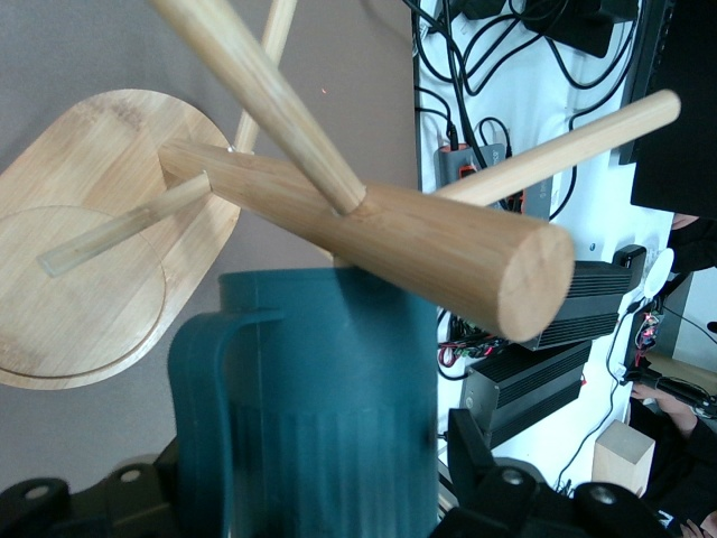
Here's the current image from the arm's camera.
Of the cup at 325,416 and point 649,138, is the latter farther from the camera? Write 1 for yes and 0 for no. 1
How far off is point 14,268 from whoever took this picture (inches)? 10.4in
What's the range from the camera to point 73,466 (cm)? 33.1cm
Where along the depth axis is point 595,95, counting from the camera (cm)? 59.9cm
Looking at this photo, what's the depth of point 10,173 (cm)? 25.1cm
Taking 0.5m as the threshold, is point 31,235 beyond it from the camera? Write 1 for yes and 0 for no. 0
